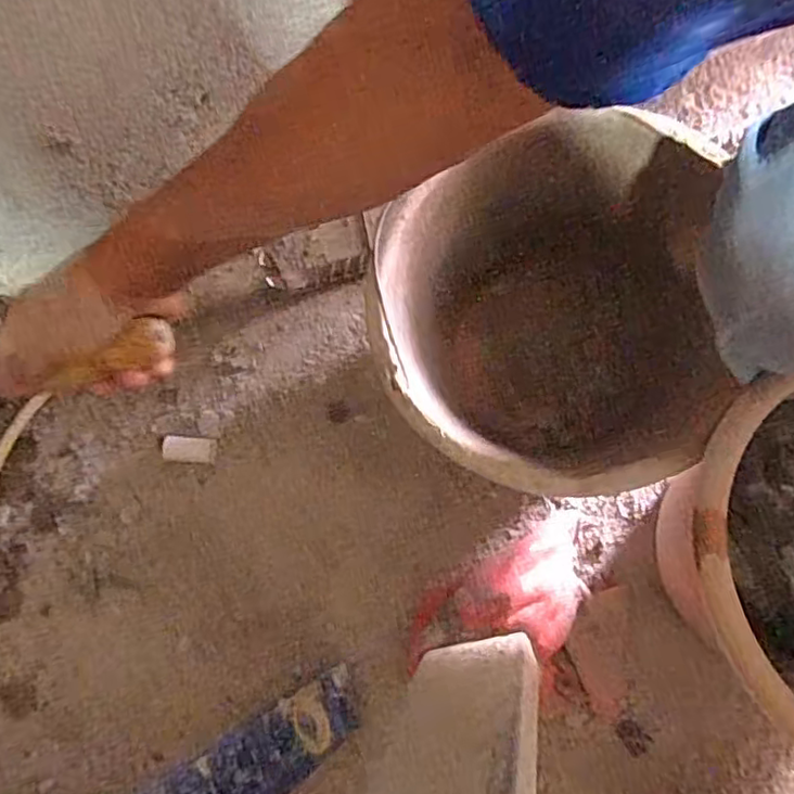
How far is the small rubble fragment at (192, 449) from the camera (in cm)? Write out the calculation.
Endpoints: (161, 448), (217, 451)
True size ≈ 4.7 cm
Apparent size = √((217 - 161)² + (451 - 448)²) = 56 px
Focal length ≈ 670 px
Depth = focal length · true size / apparent size = 670 · 4.7 / 56 = 56.2 cm
